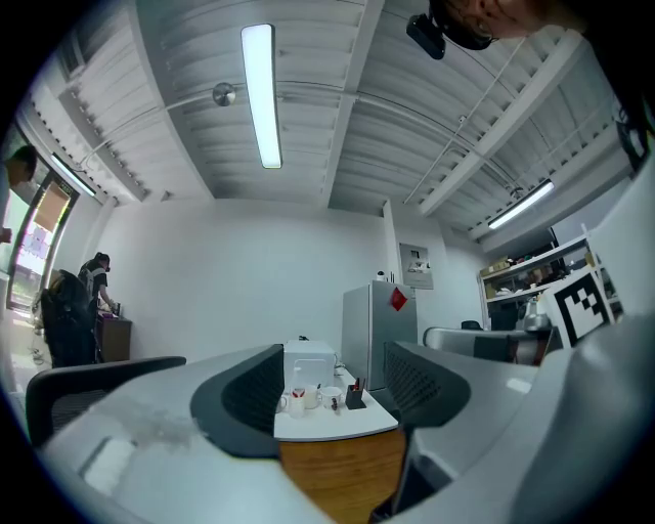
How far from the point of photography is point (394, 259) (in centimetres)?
175.0

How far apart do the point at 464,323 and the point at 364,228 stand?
1884mm

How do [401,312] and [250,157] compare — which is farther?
[250,157]

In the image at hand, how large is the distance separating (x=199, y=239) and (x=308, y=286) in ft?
4.926

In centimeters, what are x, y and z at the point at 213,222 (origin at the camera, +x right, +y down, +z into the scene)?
(-151.2, -54.2, 167.3)

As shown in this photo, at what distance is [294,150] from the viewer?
1.413m

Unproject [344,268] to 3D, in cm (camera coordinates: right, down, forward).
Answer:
(15.4, 4.7, 175.1)

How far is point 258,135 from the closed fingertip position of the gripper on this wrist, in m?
1.418

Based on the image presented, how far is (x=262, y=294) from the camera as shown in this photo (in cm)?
151.0

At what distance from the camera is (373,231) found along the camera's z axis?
2.001 meters

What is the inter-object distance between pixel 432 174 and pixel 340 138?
1217 mm

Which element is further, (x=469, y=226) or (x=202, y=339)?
(x=469, y=226)

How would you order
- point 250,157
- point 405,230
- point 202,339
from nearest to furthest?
point 202,339, point 250,157, point 405,230

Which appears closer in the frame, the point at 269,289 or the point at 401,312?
the point at 401,312

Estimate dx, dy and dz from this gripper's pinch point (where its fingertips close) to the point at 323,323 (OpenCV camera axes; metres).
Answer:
(-0.079, 0.556, 1.409)

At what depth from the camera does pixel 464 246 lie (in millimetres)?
2325

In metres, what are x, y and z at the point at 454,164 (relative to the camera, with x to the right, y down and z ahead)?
(1.437, -1.166, 1.314)

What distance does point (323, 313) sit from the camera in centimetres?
155.3

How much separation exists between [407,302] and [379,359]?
20.49 inches

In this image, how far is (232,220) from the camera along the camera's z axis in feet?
5.660

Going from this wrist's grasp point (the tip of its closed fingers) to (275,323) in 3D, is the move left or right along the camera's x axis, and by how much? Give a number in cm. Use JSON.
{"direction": "left", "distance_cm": 55.9}

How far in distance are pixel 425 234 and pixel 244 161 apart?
2500 mm

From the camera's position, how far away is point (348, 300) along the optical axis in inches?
57.13

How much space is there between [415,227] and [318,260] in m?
1.365

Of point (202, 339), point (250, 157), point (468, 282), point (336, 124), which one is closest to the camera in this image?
point (336, 124)

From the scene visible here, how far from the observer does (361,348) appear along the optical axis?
3.570 ft

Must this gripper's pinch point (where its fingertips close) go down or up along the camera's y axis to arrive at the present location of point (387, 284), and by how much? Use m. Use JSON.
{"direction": "down", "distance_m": 0.102}
